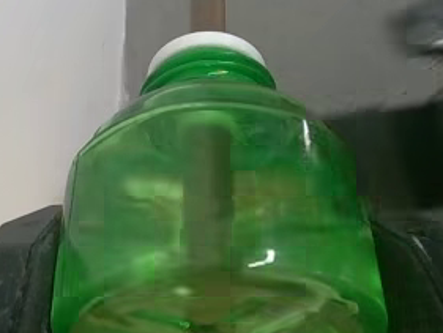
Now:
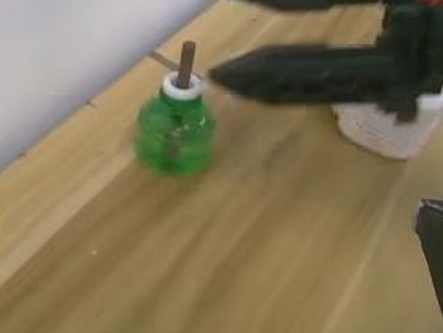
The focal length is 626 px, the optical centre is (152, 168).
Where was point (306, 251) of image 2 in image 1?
out of view
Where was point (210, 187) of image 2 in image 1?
out of view
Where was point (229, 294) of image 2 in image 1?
out of view
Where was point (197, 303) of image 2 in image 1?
out of view
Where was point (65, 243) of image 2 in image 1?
out of view
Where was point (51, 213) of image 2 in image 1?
out of view
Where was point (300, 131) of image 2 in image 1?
out of view
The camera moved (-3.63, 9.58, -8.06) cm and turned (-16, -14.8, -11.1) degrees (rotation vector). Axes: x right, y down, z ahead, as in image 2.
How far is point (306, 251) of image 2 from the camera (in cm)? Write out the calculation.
Match in image 1: out of view, so can't triangulate
Depth ≈ 32.9 cm
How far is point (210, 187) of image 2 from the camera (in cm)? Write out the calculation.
Match in image 1: out of view, so can't triangulate
Depth ≈ 35.6 cm
